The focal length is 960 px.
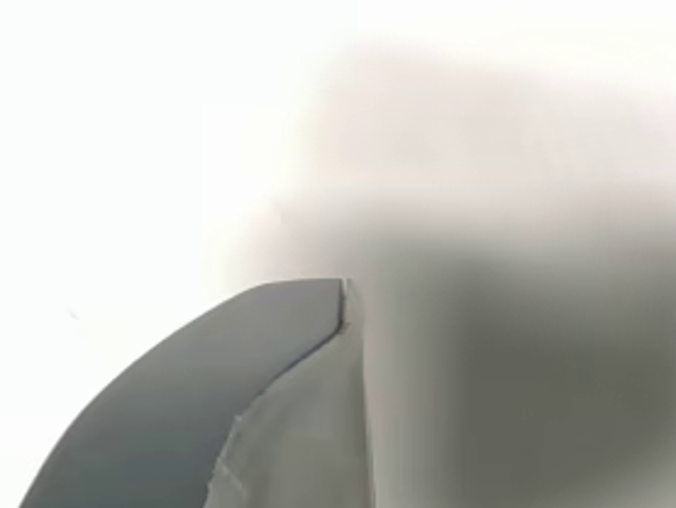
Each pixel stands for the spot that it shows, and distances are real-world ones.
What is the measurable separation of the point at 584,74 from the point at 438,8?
3.7 centimetres

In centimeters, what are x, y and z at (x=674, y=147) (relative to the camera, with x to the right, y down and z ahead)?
(8.1, -2.5, 23.1)

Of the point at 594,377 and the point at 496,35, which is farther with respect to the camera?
the point at 594,377

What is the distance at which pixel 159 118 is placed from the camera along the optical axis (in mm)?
237

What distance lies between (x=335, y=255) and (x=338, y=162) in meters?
0.024

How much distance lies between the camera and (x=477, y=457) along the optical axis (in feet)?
0.852

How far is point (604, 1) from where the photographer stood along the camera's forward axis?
0.223 metres

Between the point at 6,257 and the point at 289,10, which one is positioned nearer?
the point at 289,10

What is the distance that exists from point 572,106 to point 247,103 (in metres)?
0.077

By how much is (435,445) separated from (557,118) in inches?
3.65

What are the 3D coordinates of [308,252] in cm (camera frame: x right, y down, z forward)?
(-0.7, 0.0, 24.5)

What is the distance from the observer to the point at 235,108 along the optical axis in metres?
0.235

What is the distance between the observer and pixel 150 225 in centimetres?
24.5

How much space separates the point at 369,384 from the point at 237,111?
7.9 cm

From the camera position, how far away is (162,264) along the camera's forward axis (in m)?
0.248

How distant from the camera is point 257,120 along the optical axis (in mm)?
236

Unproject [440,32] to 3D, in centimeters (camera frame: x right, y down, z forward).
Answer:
(2.4, -5.0, 22.7)

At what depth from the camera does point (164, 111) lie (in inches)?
9.31

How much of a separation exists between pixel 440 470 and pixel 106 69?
0.136 metres

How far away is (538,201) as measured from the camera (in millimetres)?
237
